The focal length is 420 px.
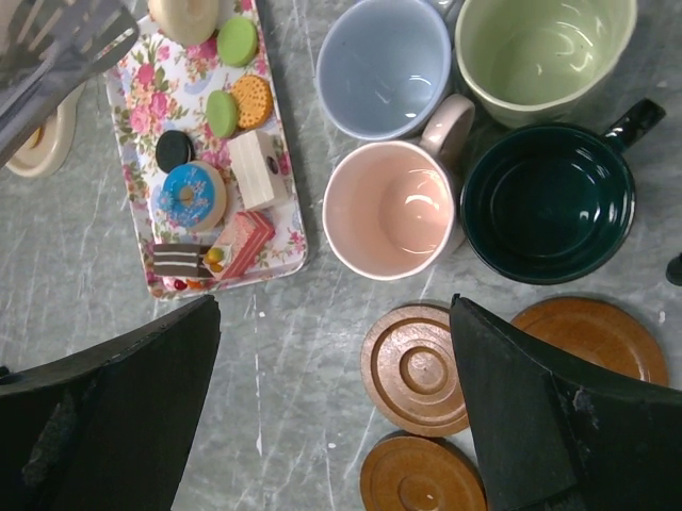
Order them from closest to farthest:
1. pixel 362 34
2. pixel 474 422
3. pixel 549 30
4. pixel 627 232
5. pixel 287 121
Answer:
pixel 474 422 < pixel 627 232 < pixel 362 34 < pixel 549 30 < pixel 287 121

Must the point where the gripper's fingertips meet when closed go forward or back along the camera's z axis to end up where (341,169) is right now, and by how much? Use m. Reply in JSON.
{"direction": "forward", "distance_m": 0.125}

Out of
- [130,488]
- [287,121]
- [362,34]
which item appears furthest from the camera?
[287,121]

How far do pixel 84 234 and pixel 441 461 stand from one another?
1.624ft

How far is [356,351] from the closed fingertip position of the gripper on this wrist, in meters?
0.24

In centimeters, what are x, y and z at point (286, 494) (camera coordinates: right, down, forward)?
(-6.4, 24.7, 42.6)

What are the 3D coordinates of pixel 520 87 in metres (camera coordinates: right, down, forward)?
(0.125, -0.121, 0.303)

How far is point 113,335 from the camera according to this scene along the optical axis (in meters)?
0.52

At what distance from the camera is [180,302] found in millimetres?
466

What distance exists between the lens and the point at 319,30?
369 millimetres

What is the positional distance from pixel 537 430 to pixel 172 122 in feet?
1.53

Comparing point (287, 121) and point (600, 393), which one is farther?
point (287, 121)

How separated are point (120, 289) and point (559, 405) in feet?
1.77

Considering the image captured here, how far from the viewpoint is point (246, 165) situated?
37.5 centimetres

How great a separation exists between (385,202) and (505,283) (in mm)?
114

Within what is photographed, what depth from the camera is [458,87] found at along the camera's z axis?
25.8 centimetres

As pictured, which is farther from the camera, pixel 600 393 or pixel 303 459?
pixel 303 459

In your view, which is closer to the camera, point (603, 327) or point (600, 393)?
point (600, 393)

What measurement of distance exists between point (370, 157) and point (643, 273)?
0.658 feet

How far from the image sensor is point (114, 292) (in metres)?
0.52

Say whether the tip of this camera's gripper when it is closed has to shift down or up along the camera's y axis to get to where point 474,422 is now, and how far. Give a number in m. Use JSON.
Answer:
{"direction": "down", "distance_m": 0.030}

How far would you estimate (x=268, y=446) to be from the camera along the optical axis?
43.1 centimetres

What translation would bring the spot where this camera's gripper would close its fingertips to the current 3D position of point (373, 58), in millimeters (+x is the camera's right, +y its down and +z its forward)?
(22, -151, 134)

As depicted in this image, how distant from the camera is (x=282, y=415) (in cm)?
41.9

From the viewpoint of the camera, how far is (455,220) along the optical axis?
25.1 cm

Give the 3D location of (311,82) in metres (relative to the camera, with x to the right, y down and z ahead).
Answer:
(-0.034, -0.154, 0.376)

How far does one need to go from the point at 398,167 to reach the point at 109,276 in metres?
0.40
